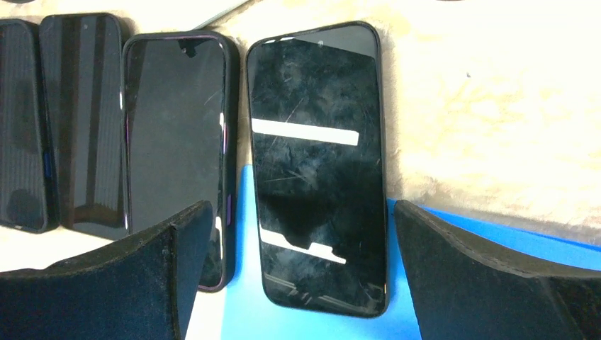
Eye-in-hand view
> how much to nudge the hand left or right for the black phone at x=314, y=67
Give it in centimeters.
0.6 to the right
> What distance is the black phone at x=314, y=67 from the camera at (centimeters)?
15.1
